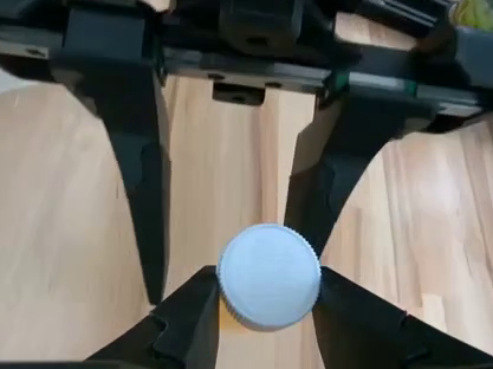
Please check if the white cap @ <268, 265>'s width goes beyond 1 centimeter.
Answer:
Yep
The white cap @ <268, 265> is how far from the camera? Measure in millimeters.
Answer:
That's 92 millimeters.
